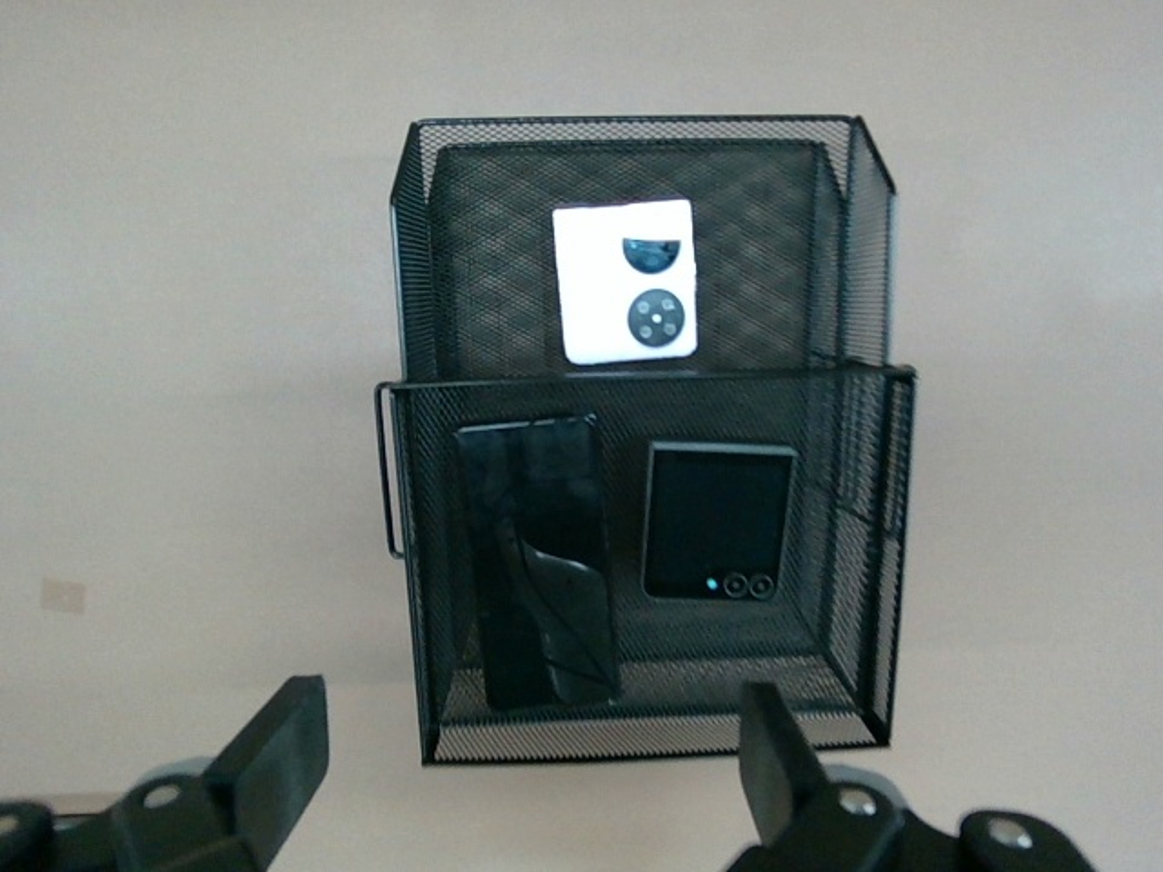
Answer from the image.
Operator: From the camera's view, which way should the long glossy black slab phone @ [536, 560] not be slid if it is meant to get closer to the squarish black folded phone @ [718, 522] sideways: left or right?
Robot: left
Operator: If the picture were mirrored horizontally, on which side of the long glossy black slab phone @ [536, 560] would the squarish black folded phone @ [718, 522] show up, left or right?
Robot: left
